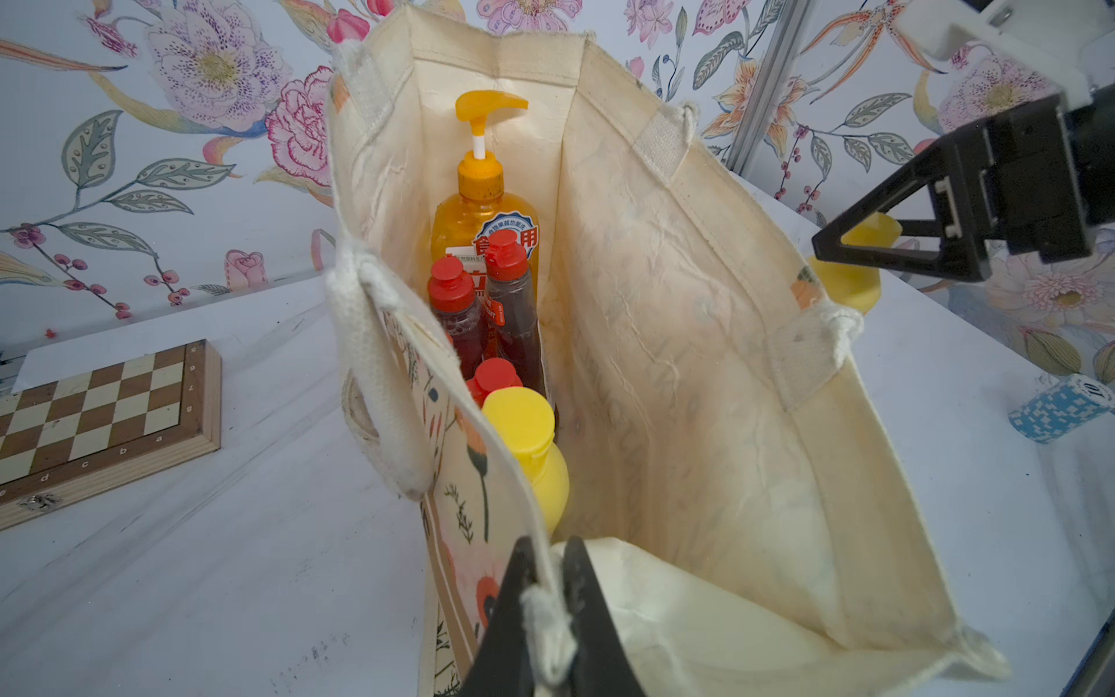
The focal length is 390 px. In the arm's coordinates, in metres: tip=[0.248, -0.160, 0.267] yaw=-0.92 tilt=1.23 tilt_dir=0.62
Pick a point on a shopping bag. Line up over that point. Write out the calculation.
Shopping bag: at (729, 456)
Where the gripper would land: (552, 560)
Error right in the image ≈ 0.089 m
Error up in the image ≈ 0.061 m
Image right, in the arm's axes = (cos(yaw), sin(yaw)) = (cos(-0.92), sin(-0.92)) = (0.606, -0.796)
Image up, in the arm's axes = (-sin(yaw), cos(yaw)) = (0.796, 0.606)
Move = error right · image right + error up · image up = 0.089 · (0.606, -0.796) + 0.061 · (0.796, 0.606) = (0.102, -0.034) m
Target = tip + move = (0.248, -0.160) + (0.102, -0.034) = (0.350, -0.194) m
Length of the move = √(0.102² + (-0.034)²) = 0.108 m
Lined up before moving (within 0.02 m)? 0.108 ≥ 0.02, so no
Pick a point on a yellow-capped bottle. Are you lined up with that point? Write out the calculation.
Yellow-capped bottle: at (517, 410)
Where the gripper would land: (552, 560)
Error right in the image ≈ -0.011 m
Error up in the image ≈ 0.051 m
Image right, in the arm's axes = (cos(yaw), sin(yaw)) = (cos(-0.92), sin(-0.92)) = (0.606, -0.796)
Image up, in the arm's axes = (-sin(yaw), cos(yaw)) = (0.796, 0.606)
Move = error right · image right + error up · image up = -0.011 · (0.606, -0.796) + 0.051 · (0.796, 0.606) = (0.034, 0.040) m
Target = tip + move = (0.248, -0.160) + (0.034, 0.040) = (0.282, -0.120) m
Length of the move = √(0.034² + 0.040²) = 0.052 m
Lined up (within 0.02 m)? 0.052 ≥ 0.02, so no
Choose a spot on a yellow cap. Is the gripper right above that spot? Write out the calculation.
Yellow cap: at (478, 170)
Where the gripper would land: (552, 560)
Error right in the image ≈ -0.050 m
Error up in the image ≈ 0.251 m
Image right, in the arm's axes = (cos(yaw), sin(yaw)) = (cos(-0.92), sin(-0.92)) = (0.606, -0.796)
Image up, in the arm's axes = (-sin(yaw), cos(yaw)) = (0.796, 0.606)
Move = error right · image right + error up · image up = -0.050 · (0.606, -0.796) + 0.251 · (0.796, 0.606) = (0.169, 0.192) m
Target = tip + move = (0.248, -0.160) + (0.169, 0.192) = (0.417, 0.032) m
Length of the move = √(0.169² + 0.192²) = 0.256 m
Lined up (within 0.02 m)? 0.256 ≥ 0.02, so no
